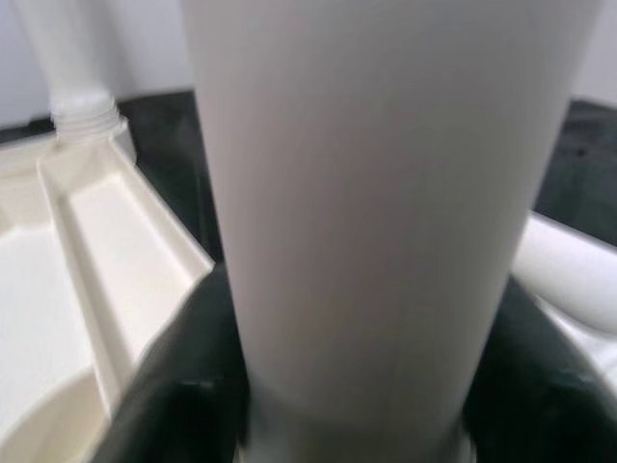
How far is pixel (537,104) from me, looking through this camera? Somewhere near 0.046 meters.
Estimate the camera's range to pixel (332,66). 0.042 meters.
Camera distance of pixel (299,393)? Estimated at 0.056 meters.
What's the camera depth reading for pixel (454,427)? Estimated at 0.060 meters.
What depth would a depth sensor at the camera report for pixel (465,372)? Close to 0.056 meters.
